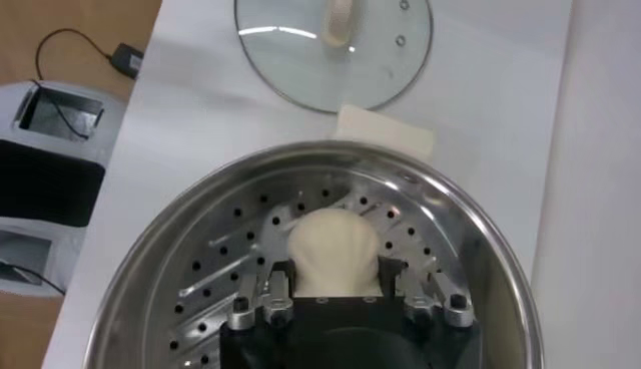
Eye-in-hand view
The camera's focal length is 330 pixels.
depth order the point at x=497, y=148 vs the baozi at x=334, y=248 - farther: The point at x=497, y=148
closer one (the point at x=547, y=23, the point at x=46, y=110): The point at x=547, y=23
larger camera distance the point at x=387, y=43 or the point at x=291, y=208: The point at x=387, y=43
